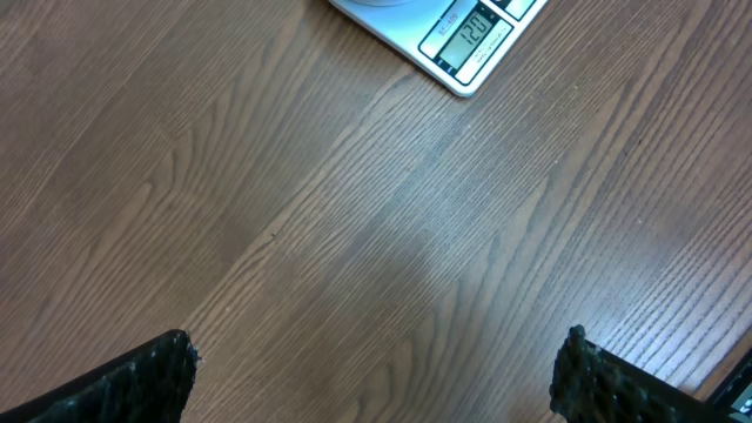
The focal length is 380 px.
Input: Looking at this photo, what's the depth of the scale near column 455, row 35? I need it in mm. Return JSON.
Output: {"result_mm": 329}
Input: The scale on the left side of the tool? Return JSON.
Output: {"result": false}
